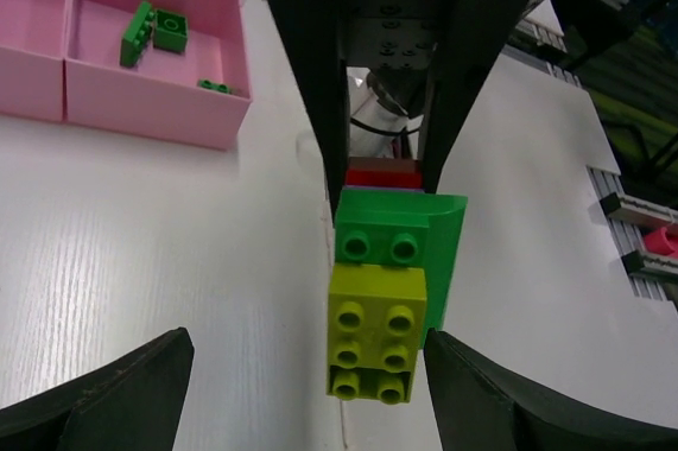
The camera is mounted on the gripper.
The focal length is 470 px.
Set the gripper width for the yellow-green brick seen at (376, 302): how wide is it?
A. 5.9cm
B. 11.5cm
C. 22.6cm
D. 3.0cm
D
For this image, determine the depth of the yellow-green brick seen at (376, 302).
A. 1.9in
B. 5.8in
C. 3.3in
B
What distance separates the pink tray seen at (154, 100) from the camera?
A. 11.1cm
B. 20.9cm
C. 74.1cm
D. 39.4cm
D
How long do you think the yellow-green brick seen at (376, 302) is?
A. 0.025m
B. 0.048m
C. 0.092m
B
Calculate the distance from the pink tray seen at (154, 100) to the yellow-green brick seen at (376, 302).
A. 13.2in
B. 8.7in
A
